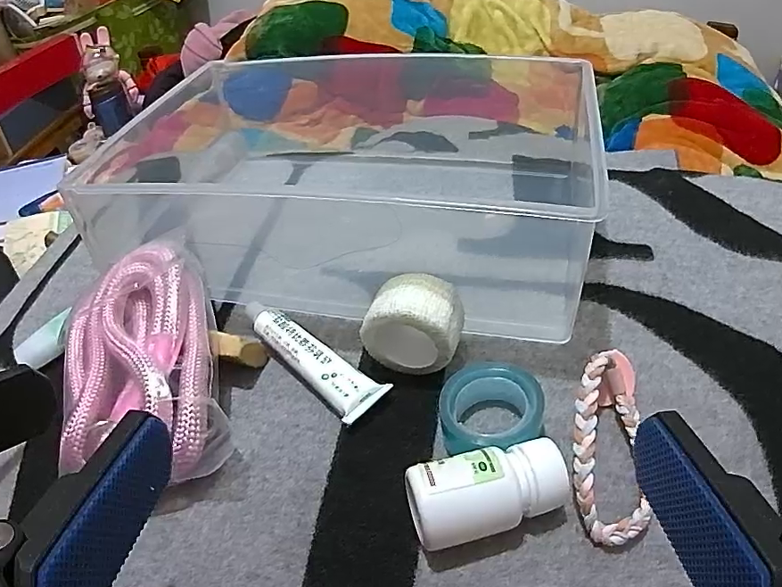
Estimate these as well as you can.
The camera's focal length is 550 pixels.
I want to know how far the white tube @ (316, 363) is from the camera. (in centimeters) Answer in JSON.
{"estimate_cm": 22.3}

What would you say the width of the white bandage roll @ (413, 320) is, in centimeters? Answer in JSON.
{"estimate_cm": 3.8}

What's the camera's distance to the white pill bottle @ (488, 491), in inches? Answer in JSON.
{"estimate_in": 6.1}

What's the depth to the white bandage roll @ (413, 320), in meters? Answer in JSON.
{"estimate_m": 0.207}

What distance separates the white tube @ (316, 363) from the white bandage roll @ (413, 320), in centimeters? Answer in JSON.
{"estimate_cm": 4.7}

